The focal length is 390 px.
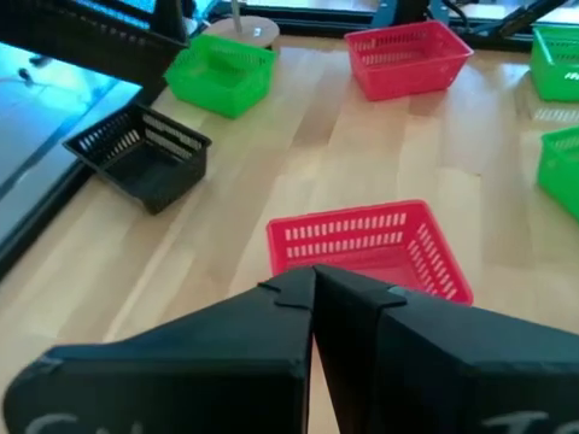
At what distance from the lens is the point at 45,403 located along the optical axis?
3.4cm

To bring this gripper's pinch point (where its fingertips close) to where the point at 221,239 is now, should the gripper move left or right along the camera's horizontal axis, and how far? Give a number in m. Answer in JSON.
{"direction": "left", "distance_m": 0.081}

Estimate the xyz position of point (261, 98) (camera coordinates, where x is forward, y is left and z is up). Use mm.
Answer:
(606, 45, 184)

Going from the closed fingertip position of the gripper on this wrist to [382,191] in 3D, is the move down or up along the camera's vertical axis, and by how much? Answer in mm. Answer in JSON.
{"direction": "up", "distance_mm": 51}

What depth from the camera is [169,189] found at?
443 mm

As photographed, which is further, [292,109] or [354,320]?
[292,109]

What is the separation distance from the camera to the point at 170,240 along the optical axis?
42.9 centimetres

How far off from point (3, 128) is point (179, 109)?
2.043 meters

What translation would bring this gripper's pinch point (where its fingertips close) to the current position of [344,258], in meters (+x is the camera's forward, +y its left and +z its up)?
(0.293, -0.050, -0.023)

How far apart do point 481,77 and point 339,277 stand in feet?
2.168

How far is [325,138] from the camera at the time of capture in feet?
1.774

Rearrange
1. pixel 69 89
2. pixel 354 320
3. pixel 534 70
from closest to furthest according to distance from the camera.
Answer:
pixel 354 320, pixel 534 70, pixel 69 89

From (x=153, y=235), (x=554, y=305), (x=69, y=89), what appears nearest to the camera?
(x=554, y=305)

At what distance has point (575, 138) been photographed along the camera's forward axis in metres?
0.468

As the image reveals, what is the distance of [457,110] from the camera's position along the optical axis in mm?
577

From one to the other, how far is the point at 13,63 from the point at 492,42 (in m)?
2.998

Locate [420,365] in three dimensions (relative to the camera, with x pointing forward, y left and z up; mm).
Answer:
(53, -18, -20)

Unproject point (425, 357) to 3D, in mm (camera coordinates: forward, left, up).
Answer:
(53, -18, -19)

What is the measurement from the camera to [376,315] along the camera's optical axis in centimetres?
6.7

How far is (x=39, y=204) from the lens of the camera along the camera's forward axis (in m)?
0.445

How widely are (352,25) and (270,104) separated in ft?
0.902

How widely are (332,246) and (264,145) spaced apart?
204 millimetres

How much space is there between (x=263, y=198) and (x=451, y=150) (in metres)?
0.255

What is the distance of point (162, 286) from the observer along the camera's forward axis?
392 mm

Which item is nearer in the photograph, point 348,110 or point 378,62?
point 348,110

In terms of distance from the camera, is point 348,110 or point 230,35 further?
point 230,35

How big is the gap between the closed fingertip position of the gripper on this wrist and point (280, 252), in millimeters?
264
